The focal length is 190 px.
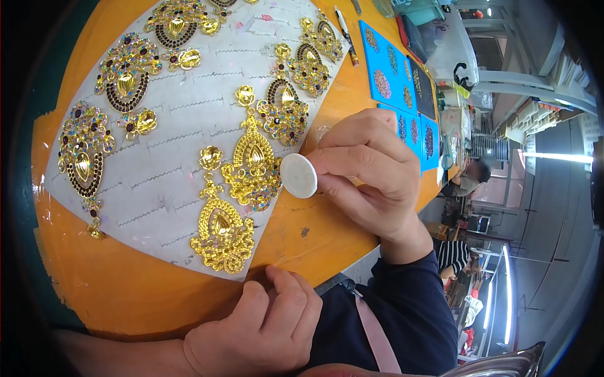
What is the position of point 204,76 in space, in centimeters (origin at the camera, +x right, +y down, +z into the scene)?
(-6.8, -6.9, 9.4)

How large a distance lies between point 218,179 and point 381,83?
25.7cm

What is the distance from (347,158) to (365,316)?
0.674 ft

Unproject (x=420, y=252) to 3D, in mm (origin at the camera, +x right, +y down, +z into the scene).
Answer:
(175, 106, 261)

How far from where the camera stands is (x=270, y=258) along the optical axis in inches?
6.15

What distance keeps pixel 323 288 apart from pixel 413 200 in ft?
0.523

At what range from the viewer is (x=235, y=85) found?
111 mm

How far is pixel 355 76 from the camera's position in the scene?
213 millimetres

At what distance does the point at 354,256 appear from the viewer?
0.247m

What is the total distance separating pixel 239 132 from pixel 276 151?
0.106 feet

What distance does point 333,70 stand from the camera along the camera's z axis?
0.170 meters

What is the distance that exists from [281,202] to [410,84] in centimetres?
37.4

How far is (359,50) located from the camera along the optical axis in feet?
0.710

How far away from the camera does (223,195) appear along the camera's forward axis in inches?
4.54

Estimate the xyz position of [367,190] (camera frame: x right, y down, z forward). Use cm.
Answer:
(4.5, 0.4, 15.1)

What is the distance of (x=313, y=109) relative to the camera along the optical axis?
15.8 cm

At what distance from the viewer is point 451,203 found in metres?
5.743

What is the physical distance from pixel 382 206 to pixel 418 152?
0.990 feet
